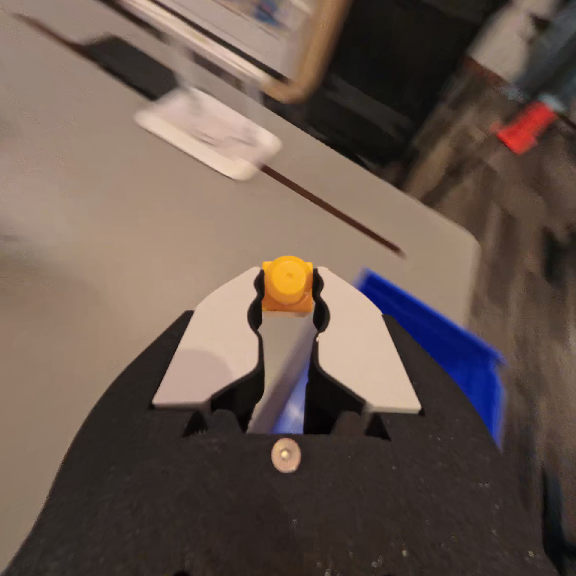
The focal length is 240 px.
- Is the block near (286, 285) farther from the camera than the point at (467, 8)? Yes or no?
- No.
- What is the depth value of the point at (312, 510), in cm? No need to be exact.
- Approximately 4 cm.
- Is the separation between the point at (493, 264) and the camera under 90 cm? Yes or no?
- No.
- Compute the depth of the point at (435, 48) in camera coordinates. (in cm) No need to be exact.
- It's about 75 cm away.
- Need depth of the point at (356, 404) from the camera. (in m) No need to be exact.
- Somewhere near 0.06 m.
